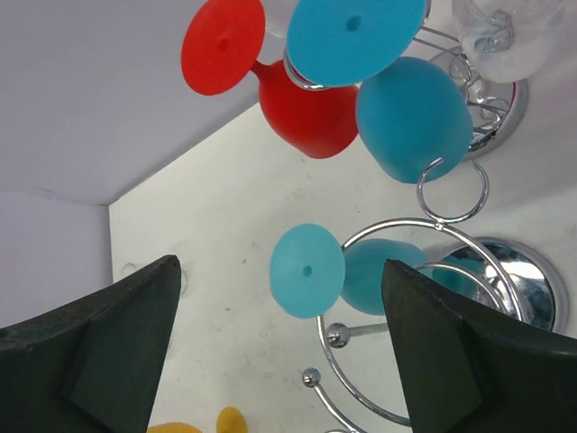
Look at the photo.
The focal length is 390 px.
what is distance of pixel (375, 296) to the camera 14.2 inches
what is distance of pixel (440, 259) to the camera 18.5 inches
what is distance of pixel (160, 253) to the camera 33.9 inches
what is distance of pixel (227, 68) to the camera 10.3 inches
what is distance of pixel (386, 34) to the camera 7.5 inches
